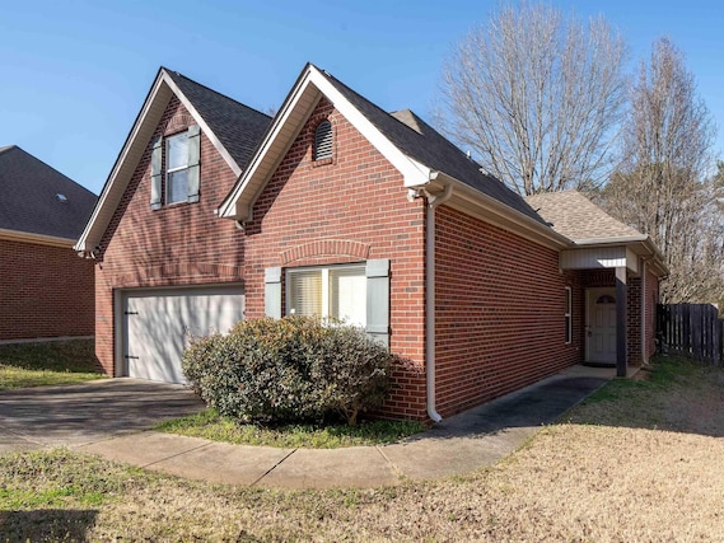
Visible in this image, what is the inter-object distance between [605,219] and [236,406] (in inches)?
436

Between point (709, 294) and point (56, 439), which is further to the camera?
point (709, 294)

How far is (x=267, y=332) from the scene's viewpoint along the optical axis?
267 inches

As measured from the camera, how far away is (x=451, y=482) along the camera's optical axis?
485cm

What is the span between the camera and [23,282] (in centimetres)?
1446

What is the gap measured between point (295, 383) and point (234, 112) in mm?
8660

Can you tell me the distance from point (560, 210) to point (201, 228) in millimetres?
10525

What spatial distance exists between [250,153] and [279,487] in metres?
7.91

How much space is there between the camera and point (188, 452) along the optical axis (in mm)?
5870

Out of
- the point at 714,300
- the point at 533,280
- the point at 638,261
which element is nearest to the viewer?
the point at 533,280

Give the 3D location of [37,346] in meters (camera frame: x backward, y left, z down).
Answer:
(-14.26, 9.39, 2.17)

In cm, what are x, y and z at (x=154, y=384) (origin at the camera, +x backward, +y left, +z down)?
(-1138, 478, 261)

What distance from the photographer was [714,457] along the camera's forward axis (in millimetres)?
6034

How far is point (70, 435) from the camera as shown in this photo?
664 cm

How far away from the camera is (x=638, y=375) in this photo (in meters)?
12.4

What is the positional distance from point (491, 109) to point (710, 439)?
2147 centimetres

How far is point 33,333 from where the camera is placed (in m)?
14.6

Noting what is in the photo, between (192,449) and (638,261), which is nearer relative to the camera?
(192,449)

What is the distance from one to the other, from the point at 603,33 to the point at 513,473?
25.8 metres

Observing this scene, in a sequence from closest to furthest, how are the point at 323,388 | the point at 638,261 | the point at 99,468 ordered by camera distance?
the point at 99,468
the point at 323,388
the point at 638,261

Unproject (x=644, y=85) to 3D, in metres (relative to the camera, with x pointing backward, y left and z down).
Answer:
(-23.61, -13.29, -8.75)

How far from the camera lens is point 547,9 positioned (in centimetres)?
2399

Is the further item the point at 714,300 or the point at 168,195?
the point at 714,300
